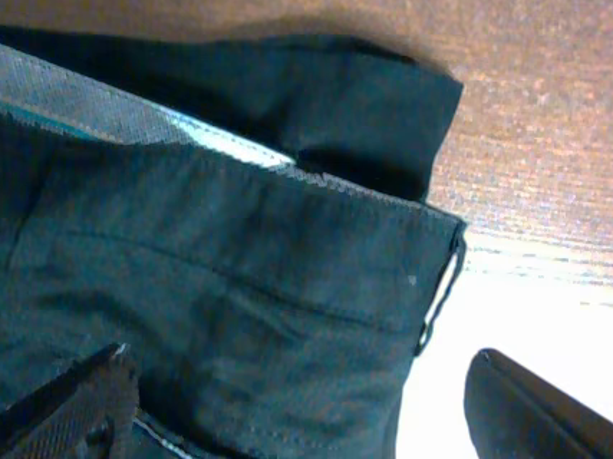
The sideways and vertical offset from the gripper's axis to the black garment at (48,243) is 10 centimeters left and 2 centimeters down.
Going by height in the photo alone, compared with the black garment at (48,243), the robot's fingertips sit lower.
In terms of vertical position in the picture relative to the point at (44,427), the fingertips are further up.
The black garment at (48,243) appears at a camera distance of 19 centimeters.
